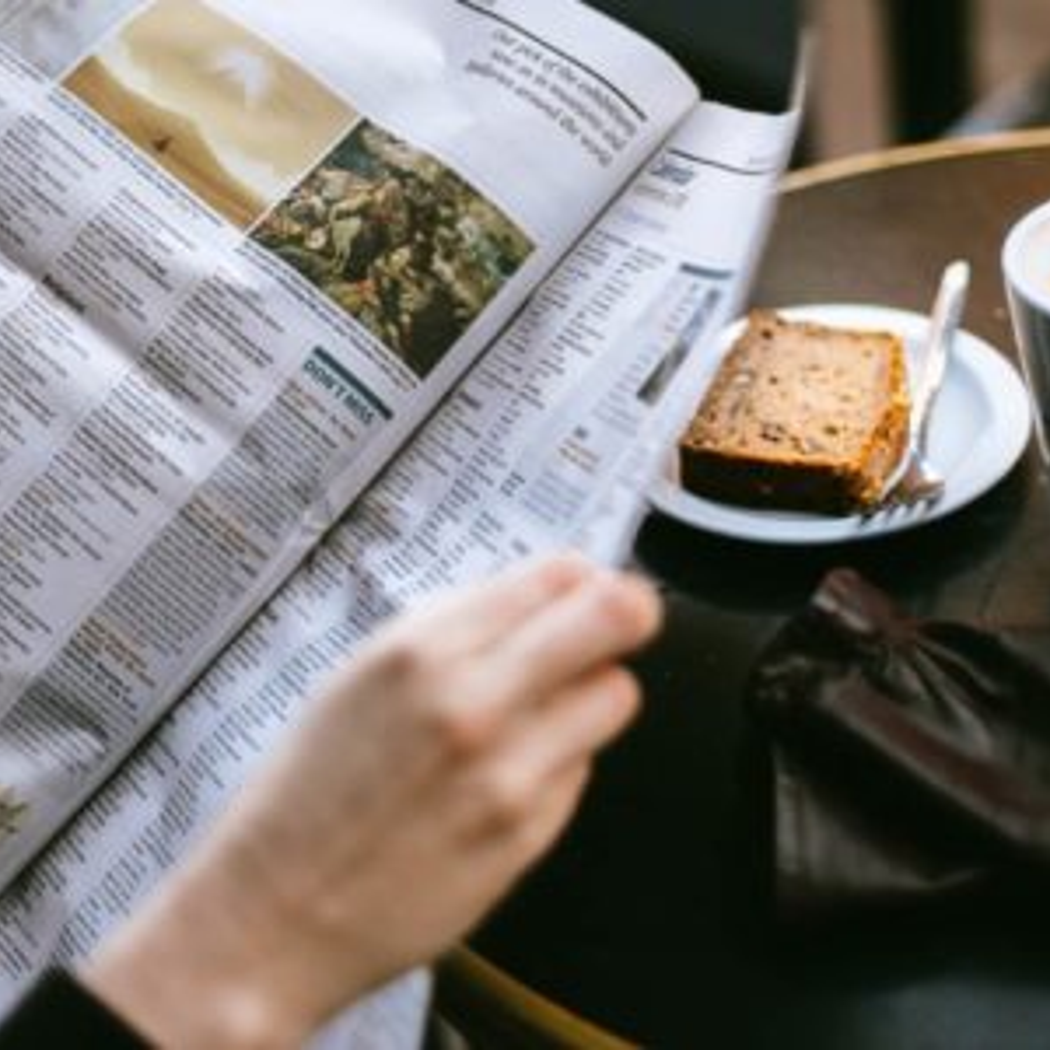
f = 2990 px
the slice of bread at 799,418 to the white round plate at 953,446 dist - 5.9 centimetres
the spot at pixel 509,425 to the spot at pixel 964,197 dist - 34.9 centimetres
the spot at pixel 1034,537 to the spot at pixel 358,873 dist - 33.4 centimetres
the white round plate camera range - 108.3 centimetres
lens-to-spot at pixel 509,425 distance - 97.8 centimetres
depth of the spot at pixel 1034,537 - 105.6 centimetres
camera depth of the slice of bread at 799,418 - 106.8 centimetres
